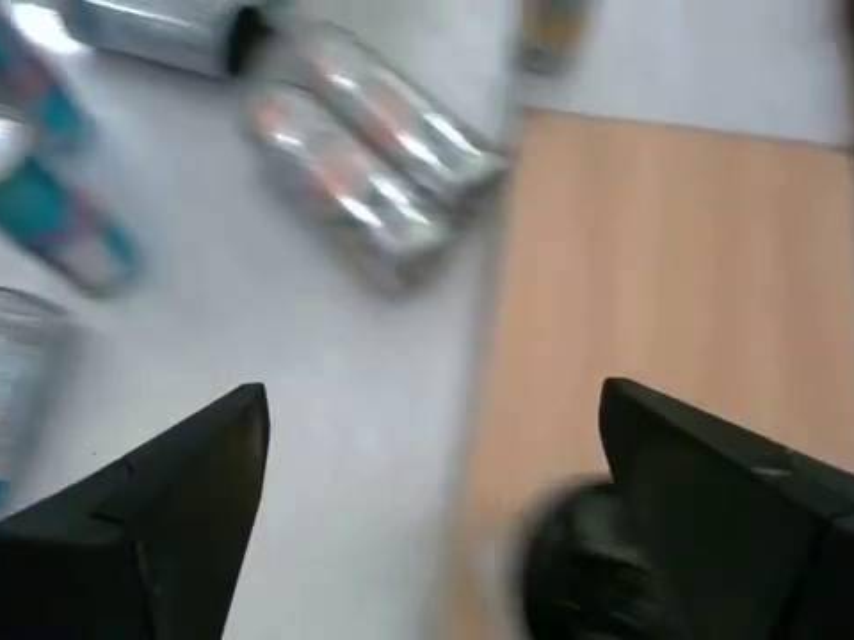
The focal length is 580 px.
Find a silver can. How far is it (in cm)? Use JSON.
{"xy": [413, 132], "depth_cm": 35.8}
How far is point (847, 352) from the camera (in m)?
0.30
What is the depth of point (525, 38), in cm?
41.1
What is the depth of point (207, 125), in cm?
44.0
